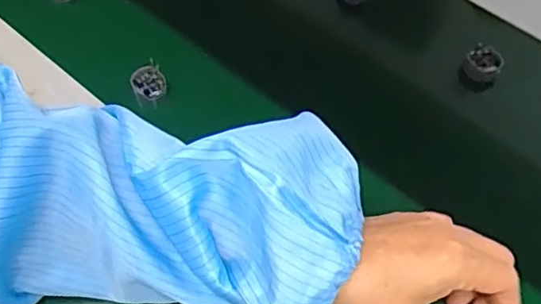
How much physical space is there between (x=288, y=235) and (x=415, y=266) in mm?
76

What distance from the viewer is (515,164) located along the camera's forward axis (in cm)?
82.5

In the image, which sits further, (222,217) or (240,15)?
(240,15)

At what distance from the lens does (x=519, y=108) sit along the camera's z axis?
2.585 feet

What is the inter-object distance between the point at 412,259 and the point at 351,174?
0.059m

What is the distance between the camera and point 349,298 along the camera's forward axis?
1.088ft

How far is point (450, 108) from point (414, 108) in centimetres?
4.6

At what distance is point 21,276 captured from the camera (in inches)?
14.00

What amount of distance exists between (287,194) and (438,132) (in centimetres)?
57.6

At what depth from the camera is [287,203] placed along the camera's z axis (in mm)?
305

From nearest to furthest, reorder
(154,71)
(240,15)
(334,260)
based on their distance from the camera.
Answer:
(334,260) → (154,71) → (240,15)

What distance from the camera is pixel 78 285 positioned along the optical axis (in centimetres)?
36.5

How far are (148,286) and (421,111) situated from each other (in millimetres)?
572

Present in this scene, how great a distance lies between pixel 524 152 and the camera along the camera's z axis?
81.6 cm

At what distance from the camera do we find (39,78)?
48.5 centimetres

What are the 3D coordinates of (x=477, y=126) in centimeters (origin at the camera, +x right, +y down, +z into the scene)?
(27.3, -3.2, 81.5)

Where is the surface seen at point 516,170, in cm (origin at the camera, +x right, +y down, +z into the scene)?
(33.2, 2.6, 82.9)

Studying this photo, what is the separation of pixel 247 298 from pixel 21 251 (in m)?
0.139

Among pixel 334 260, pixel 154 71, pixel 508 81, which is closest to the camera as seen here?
pixel 334 260

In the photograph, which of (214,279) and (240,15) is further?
(240,15)

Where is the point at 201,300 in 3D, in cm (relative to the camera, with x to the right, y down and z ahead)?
(-4.0, 8.6, 33.8)

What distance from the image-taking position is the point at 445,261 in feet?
1.086

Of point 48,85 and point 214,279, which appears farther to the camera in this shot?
point 48,85
